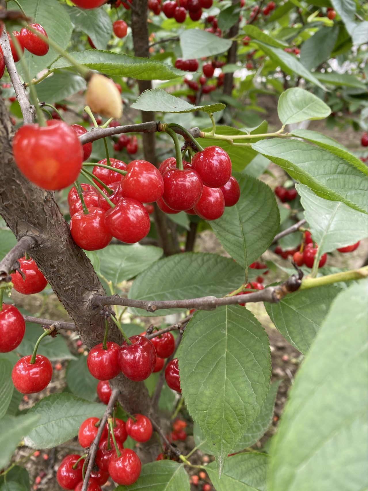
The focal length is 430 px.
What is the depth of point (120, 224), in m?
0.188
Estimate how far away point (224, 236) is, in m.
0.264
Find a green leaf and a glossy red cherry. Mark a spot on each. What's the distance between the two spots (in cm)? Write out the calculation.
Green leaf: at (224, 374), depth ≈ 21.4 cm
Glossy red cherry: at (48, 154), depth ≈ 13.0 cm
Offset across the image ≈ 11.1 cm
Depth offset = 21.4 - 13.0 = 8.4 cm
Distance = √(offset across the image² + depth offset²) = √(11.1² + 8.4²) = 13.9 cm
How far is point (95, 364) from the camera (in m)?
0.224
